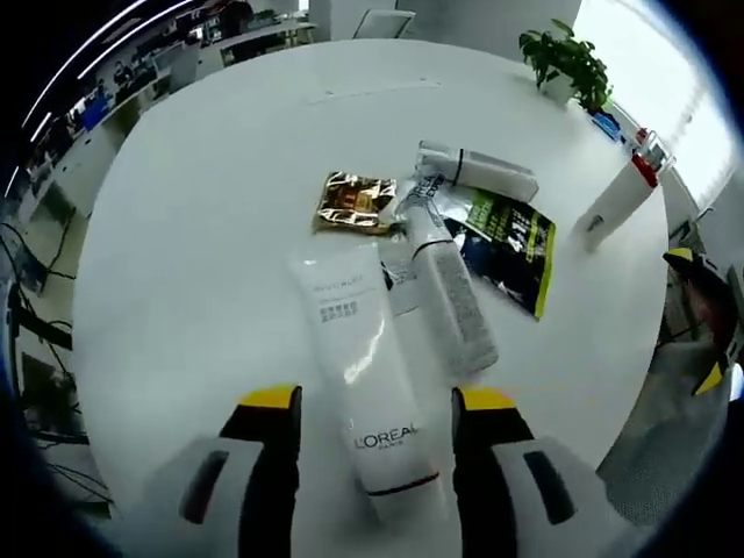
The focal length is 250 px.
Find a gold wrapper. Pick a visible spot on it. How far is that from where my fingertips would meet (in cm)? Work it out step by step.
Where the fingertips would meet: at (371, 373), depth ≈ 12.4 cm
Gold wrapper: at (352, 200), depth ≈ 19.9 cm
Forward = object depth - fingertip depth = 19.9 - 12.4 = 7.5 cm
Right of the fingertips ≈ -1.8 cm
Down from the fingertips ≈ -11.7 cm
Distance = √(forward² + right² + down²) = √(7.5² + (-1.8)² + (-11.7)²) = 14.0 cm
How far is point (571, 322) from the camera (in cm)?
16.9
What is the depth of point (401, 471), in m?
0.097
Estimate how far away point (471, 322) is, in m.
0.134
